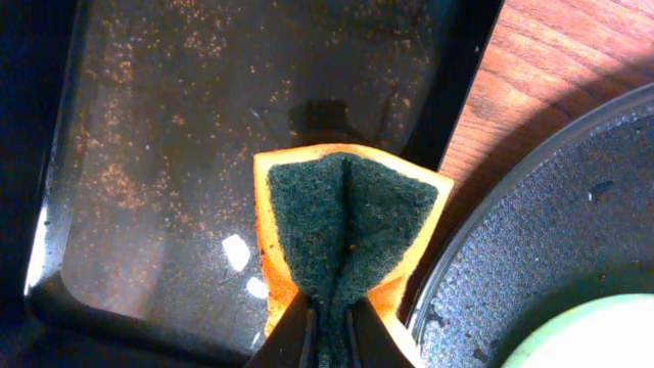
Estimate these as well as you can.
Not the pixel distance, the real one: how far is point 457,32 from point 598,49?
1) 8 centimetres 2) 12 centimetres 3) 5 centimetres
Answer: 1
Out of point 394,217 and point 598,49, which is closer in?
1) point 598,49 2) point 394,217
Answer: 2
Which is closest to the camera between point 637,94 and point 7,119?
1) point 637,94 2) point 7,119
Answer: 2
